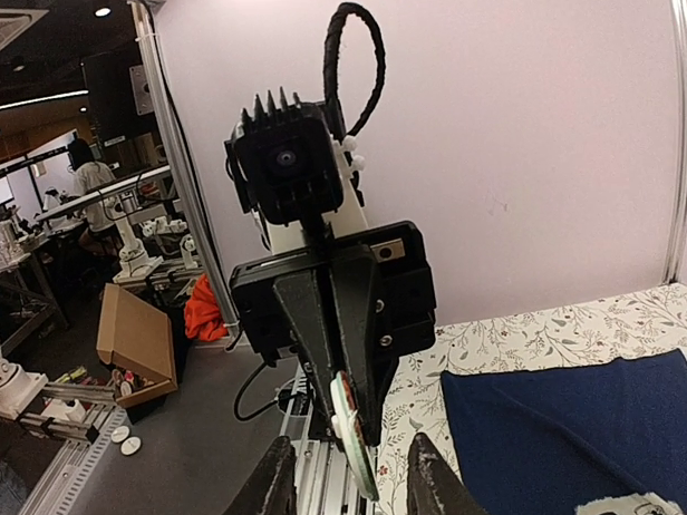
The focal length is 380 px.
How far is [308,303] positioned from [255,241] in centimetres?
60.4

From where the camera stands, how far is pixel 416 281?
0.19 meters

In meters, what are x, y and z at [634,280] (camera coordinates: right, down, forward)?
(0.665, 0.053, 0.694)

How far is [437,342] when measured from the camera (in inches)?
26.44

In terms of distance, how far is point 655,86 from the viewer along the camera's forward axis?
51.3 cm

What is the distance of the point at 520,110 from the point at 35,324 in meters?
3.56

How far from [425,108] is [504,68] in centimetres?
16.0

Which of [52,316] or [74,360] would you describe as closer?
[74,360]

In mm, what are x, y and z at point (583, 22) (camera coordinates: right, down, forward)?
(425, -415, 489)

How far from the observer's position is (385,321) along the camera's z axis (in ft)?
0.59

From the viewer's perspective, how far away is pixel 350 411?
0.349 feet

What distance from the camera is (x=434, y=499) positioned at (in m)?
0.06

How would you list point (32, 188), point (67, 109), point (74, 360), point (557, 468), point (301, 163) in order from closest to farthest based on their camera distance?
point (301, 163)
point (557, 468)
point (74, 360)
point (32, 188)
point (67, 109)

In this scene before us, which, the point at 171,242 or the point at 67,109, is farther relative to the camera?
the point at 67,109

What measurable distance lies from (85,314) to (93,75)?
280.5cm

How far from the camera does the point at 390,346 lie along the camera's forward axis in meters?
0.18

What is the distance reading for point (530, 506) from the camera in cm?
34.3

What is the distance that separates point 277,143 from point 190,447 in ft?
1.89

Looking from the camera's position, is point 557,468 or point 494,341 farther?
point 494,341

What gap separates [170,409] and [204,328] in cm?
22.0

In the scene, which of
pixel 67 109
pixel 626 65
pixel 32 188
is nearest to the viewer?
pixel 626 65

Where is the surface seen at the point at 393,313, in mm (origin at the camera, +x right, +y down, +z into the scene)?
(25, 29, 192)

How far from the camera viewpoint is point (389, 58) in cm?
57.2
